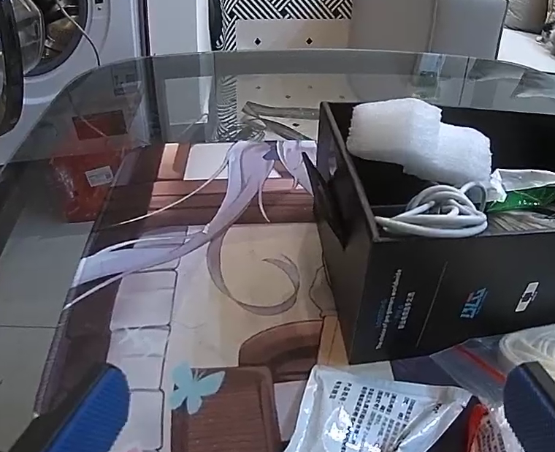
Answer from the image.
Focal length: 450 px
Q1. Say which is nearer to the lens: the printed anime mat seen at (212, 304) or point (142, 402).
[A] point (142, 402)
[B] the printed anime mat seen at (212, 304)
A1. A

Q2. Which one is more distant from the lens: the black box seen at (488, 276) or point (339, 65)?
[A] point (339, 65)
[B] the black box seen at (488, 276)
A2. A

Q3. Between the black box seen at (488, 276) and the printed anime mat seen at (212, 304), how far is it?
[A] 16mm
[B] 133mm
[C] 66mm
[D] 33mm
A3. B

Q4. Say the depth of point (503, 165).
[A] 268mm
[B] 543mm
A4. A

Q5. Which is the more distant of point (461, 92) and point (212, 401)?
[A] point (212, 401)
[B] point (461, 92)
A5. B

